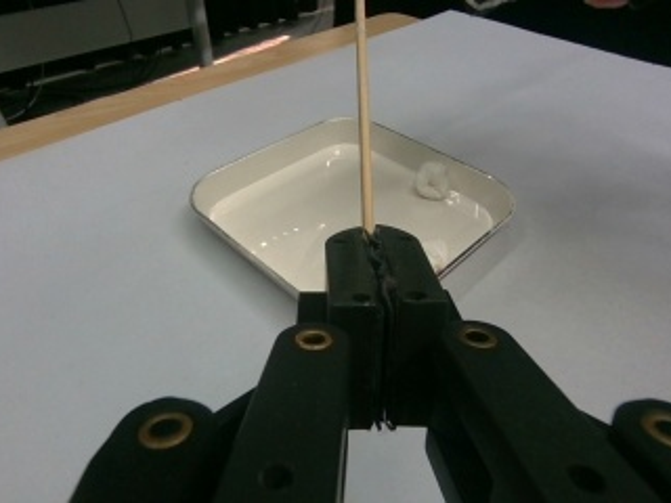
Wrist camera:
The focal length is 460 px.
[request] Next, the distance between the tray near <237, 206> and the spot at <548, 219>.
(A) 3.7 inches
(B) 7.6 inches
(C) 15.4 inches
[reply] (B) 7.6 inches
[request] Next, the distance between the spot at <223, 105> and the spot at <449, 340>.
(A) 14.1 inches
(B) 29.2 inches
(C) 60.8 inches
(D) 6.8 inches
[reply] (A) 14.1 inches
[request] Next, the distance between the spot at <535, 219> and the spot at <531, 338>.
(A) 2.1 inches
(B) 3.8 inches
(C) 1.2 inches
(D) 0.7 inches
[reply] (B) 3.8 inches
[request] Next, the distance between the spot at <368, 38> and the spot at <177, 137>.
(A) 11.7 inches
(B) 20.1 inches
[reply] (A) 11.7 inches
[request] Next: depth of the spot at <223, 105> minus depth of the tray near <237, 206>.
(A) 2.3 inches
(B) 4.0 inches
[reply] (B) 4.0 inches
